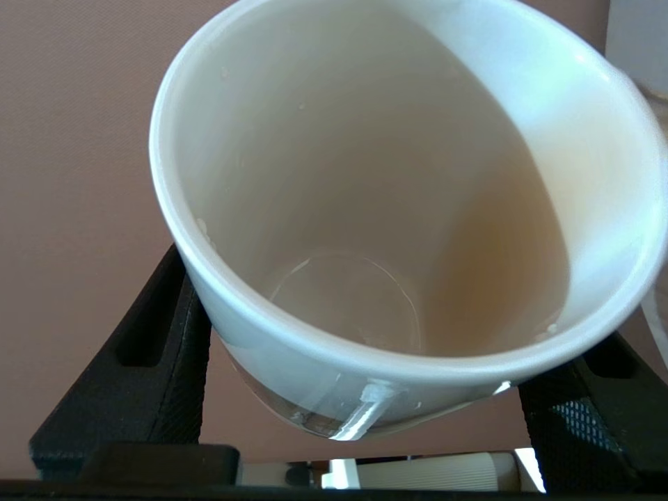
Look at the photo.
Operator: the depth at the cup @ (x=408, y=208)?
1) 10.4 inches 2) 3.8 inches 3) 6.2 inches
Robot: 3
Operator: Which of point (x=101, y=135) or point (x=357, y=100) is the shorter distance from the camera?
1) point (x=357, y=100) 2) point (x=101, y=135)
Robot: 1
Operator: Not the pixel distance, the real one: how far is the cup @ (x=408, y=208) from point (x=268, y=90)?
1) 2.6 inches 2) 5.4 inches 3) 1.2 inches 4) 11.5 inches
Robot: 1
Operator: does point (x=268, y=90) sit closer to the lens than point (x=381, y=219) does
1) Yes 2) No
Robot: 1
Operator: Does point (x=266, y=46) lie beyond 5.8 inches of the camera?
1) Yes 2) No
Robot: 2
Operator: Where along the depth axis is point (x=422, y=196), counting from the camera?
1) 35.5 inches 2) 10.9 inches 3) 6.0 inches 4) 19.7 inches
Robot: 3
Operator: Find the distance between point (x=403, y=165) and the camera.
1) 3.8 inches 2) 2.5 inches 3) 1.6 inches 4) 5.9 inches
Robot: 4
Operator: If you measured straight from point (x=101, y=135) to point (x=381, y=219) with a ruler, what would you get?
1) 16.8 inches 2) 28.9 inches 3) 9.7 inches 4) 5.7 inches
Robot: 3
